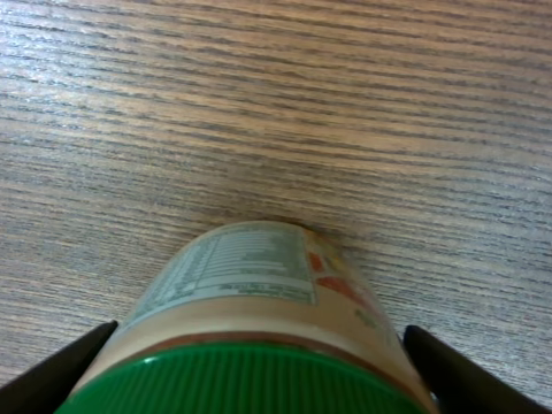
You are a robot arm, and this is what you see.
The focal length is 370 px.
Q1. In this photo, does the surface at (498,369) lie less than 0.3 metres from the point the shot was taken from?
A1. yes

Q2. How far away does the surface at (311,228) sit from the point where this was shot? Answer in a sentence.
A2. The distance from the camera to the surface at (311,228) is 0.109 metres.

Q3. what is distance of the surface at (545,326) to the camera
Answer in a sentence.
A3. As far as I can tell, the surface at (545,326) is 0.116 metres from the camera.

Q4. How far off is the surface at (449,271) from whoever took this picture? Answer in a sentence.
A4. The image puts the surface at (449,271) at a depth of 0.112 metres.

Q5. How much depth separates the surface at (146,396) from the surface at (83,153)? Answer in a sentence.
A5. The distance from the camera to the surface at (83,153) exceeds that to the surface at (146,396) by 0.055 metres.

